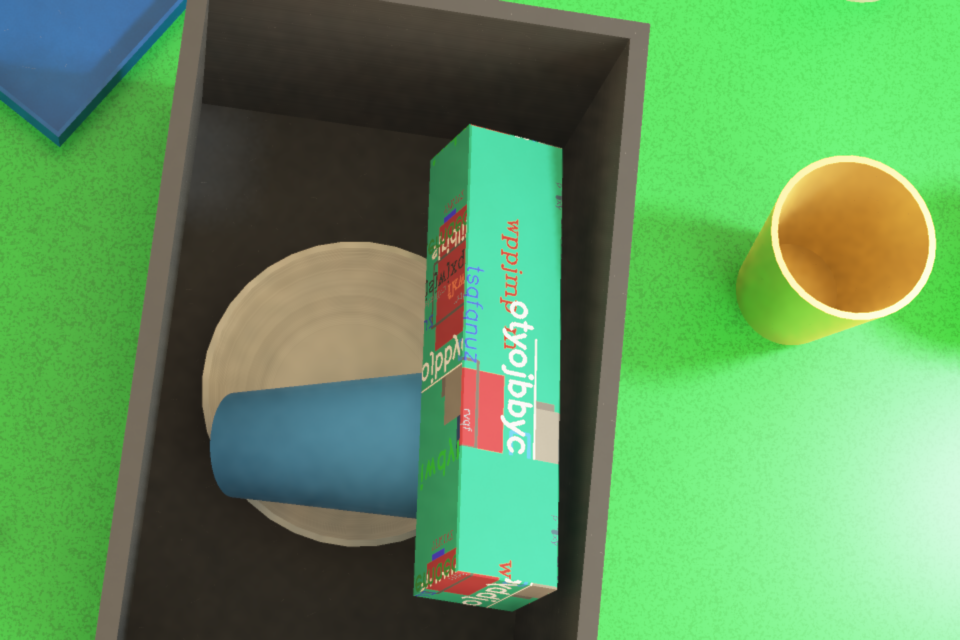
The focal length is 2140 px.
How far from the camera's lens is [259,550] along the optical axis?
102.4 cm

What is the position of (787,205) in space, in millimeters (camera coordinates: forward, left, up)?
(1035, -149, 55)

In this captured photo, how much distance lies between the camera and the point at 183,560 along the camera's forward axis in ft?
3.339

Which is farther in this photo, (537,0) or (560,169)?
(537,0)

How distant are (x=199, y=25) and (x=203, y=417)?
216 mm

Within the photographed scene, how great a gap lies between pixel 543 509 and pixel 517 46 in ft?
0.704

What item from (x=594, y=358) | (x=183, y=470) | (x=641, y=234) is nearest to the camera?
(x=594, y=358)

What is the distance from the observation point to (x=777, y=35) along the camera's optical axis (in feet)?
3.709

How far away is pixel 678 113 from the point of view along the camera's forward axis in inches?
43.77

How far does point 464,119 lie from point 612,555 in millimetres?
227

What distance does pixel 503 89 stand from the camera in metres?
1.010

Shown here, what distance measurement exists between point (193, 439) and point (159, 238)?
17.6 cm

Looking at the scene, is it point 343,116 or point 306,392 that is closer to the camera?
point 306,392

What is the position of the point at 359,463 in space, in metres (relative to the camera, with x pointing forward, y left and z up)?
(0.932, 0.053, -0.063)

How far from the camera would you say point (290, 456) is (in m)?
0.946

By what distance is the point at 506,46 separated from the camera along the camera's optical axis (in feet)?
3.138

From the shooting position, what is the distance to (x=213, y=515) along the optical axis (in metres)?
1.025
